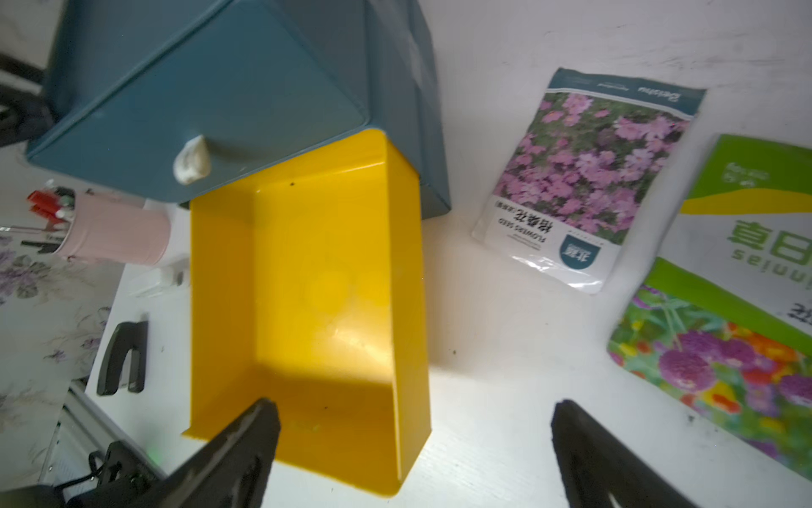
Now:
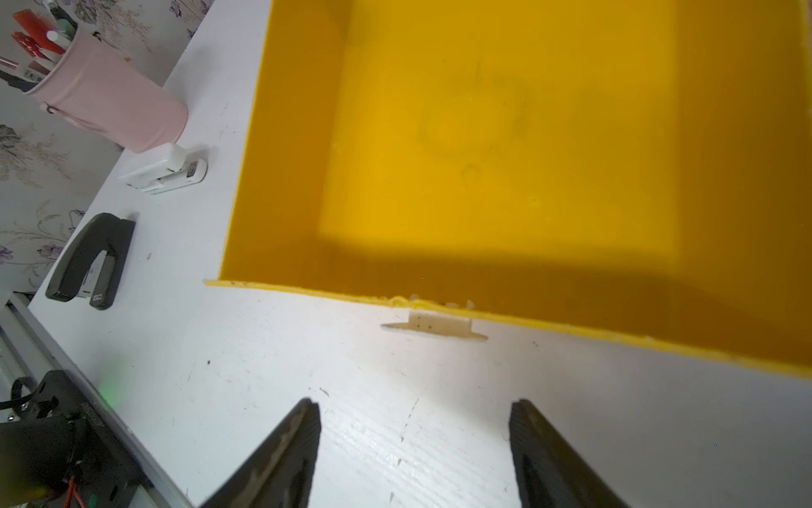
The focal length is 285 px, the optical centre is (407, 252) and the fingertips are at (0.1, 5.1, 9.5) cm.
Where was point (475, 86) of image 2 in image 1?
[326, 267]
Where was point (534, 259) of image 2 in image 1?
[363, 385]
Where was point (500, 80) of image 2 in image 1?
[338, 265]
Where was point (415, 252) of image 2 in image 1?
[308, 379]
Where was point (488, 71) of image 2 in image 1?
[332, 258]
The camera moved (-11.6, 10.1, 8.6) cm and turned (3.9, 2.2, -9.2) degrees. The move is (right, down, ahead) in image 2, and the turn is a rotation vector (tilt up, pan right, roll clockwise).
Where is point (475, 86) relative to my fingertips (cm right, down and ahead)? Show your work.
In image 1: (326, 267)
Lens distortion: small
Corrected for the turn = (326, 267) rotated by (-3.9, -2.2, 9.2) degrees = (311, 272)
Shift in y = 272 - 86 = 186 px
Pixels from centre = 272 - 252 = 20 px
Depth = (focal length × move down - pixels from centre × move ahead) / shift = (285 × 10.1 - 20 × 8.6) / 186 = (2878.5 - 172) / 186 = 2706.5 / 186 = 14.6 cm
Right of the camera ≈ 3.5 cm
Down from the camera ≈ -8.0 cm
From the fingertips = (right, down, depth) - fingertips = (3.5, -8.0, 14.6) - (0.1, 5.1, 9.5) = (3.4, -13.1, 5.1) cm
Would closing now pinch that exact spot? no
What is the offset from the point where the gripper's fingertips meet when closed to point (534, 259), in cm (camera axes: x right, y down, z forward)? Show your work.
In image 1: (363, 385)
Lens distortion: small
Corrected for the turn = (363, 385) rotated by (-3.9, -2.2, 9.2) degrees = (327, 400)
Shift in x = 327 - 534 = -207 px
Pixels from centre = 327 - 407 = -80 px
Depth = (focal length × move right - pixels from centre × move ahead) / shift = (285 × (-11.6) - (-80) × 8.6) / (-207) = (-3306 - (-688)) / (-207) = -2618 / (-207) = 12.6 cm
Right of the camera = (x - centre x) × depth / focal length = (534 - 407) × 12.6 / 285 = 5.6 cm
Down from the camera = (y - centre y) × depth / focal length = (259 - 252) × 12.6 / 285 = 0.3 cm
From the fingertips = (right, down, depth) - fingertips = (5.6, 0.3, 12.6) - (0.1, 5.1, 9.5) = (5.5, -4.8, 3.1) cm
Would closing now pinch that exact spot? no
